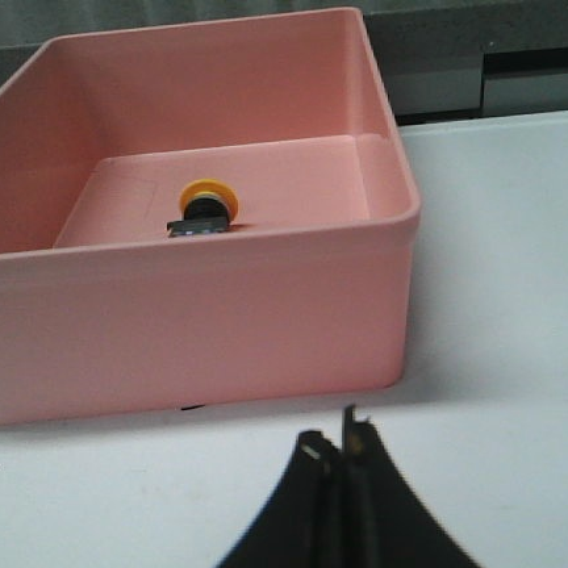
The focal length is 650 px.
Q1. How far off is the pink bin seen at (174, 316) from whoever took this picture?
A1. 27.5 centimetres

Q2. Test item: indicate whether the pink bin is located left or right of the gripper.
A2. left

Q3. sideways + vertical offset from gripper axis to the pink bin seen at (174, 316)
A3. left 6.9 centimetres, down 3.2 centimetres

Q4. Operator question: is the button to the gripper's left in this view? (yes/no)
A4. yes

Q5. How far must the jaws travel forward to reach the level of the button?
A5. 30.1 centimetres

